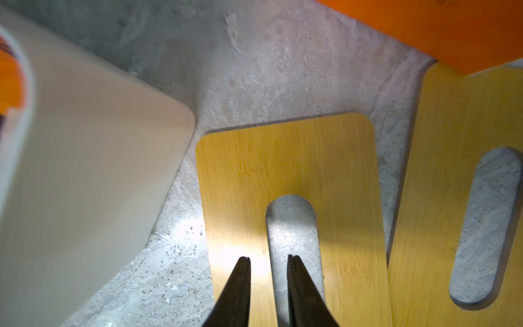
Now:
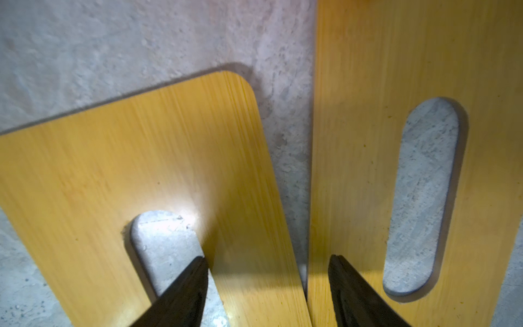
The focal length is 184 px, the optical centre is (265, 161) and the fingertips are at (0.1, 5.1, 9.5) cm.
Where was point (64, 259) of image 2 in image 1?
[222, 218]
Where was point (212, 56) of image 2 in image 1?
[347, 101]
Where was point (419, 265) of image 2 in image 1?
[481, 280]
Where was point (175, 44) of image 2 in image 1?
[325, 92]
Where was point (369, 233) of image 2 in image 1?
[441, 242]
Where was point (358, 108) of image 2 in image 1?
[445, 146]
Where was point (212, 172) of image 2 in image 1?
[337, 175]
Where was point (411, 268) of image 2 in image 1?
[473, 281]
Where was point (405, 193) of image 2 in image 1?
[472, 215]
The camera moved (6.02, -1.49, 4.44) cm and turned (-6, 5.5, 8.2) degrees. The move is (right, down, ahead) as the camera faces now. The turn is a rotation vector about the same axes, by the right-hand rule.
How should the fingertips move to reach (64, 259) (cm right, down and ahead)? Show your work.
In image 1: (222, 218)
Lens distortion: small
Corrected for the turn = (222, 218) rotated by (6, -5.5, -8.2) degrees = (212, 205)
Disparity in x = 212 − 64 = 148 px
Pixels from centre = 212 − 265 = -53 px
Depth = (focal length × move right − pixels from centre × move ahead) ÷ disparity = (184 × 6.02 − (-53) × 4.44) ÷ 148 = (1107.68 − (-235.32)) ÷ 148 = 1343 ÷ 148 = 9.1 cm
Right of the camera ≈ -10.1 cm
Down from the camera ≈ 4.5 cm
Offset = (right, down, depth) − fingertips = (-10.1, 4.5, 9.1) − (0.1, 5.1, 9.5) = (-10.2, -0.6, -0.4) cm
Between the fingers? no
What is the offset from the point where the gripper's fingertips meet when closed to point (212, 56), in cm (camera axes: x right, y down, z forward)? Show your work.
In image 1: (347, 101)
Lens distortion: small
Corrected for the turn = (347, 101) rotated by (6, -5.5, -8.2) degrees = (319, 71)
Disparity in x = 319 − 212 = 107 px
Pixels from centre = 319 − 265 = 54 px
Depth = (focal length × move right − pixels from centre × move ahead) ÷ disparity = (184 × 6.02 − 54 × 4.44) ÷ 107 = (1107.68 − 239.76) ÷ 107 = 867.92 ÷ 107 = 8.1 cm
Right of the camera ≈ -2.4 cm
Down from the camera ≈ -4.3 cm
Offset = (right, down, depth) − fingertips = (-2.4, -4.3, 8.1) − (0.1, 5.1, 9.5) = (-2.5, -9.4, -1.4) cm
Between the fingers? no
